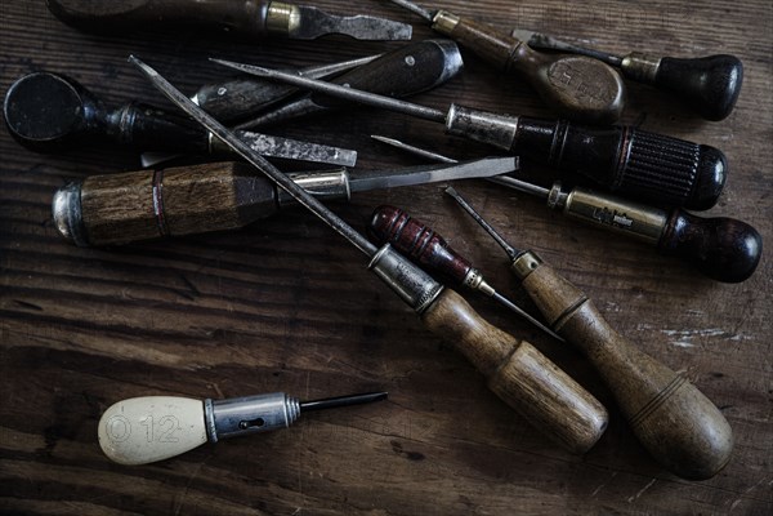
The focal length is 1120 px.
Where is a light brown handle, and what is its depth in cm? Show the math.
Pixel: (638, 382)
Edges: (519, 258), (720, 467)
Span in the image = sqrt((720 - 519)^2 + (467 - 258)^2) = 290 px
Actual span: about 12.2 cm
Depth = focal length * actual span / span in the image = 1120 * 12.2 / 290 = 47.1 cm
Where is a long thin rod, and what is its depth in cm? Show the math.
Pixel: (255, 159)
Edges: (129, 58), (374, 254)
Span in the image = sqrt((374 - 129)^2 + (254 - 58)^2) = 314 px
Actual span: about 13.5 cm
Depth = focal length * actual span / span in the image = 1120 * 13.5 / 314 = 48.2 cm
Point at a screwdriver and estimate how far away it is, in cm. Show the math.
Pixel: (567, 145)
Edges: (211, 59), (722, 183)
Span in the image = sqrt((722 - 211)^2 + (183 - 59)^2) = 526 px
Actual span: about 22.6 cm
Depth = focal length * actual span / span in the image = 1120 * 22.6 / 526 = 48.1 cm
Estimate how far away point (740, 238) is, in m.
0.48
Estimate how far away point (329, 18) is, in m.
0.51
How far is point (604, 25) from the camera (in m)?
0.52
